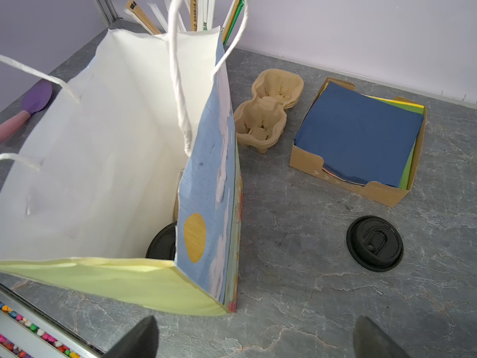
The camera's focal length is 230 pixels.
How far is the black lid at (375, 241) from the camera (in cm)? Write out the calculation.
Actual span ≈ 8.3 cm
Edge pixels: (356, 260), (393, 226)
Span in the image = √((393 − 356)² + (260 − 226)²) = 50 px
Distance = focal length × actual span / span in the image = 230 × 8.3 / 50 = 38.2 cm
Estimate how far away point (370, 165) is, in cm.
41.3
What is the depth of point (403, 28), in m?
0.512
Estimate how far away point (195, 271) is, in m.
0.146
